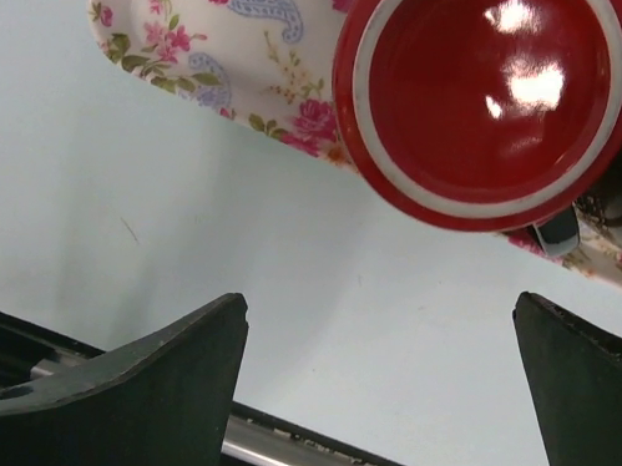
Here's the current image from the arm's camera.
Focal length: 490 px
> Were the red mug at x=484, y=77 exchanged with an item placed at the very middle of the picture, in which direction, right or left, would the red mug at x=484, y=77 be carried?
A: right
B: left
B
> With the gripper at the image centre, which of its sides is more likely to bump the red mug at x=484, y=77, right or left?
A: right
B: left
A
